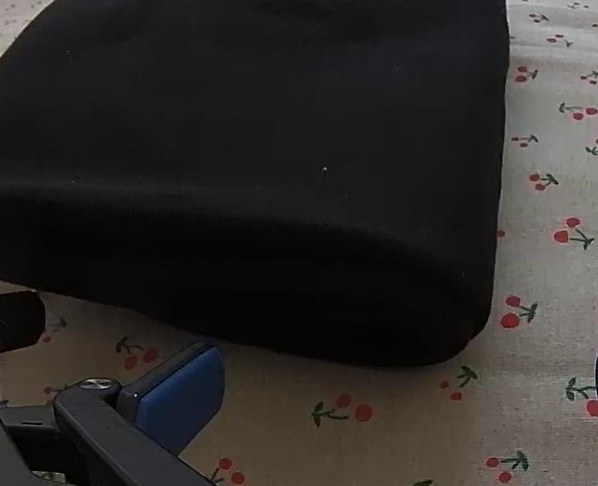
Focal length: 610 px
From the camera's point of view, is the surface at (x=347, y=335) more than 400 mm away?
no
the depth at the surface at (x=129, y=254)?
Looks like 182 mm.
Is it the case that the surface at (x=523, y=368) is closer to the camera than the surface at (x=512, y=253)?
yes
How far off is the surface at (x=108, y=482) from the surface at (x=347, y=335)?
Estimated: 114 mm.
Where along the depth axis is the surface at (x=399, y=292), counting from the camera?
164 mm or so.
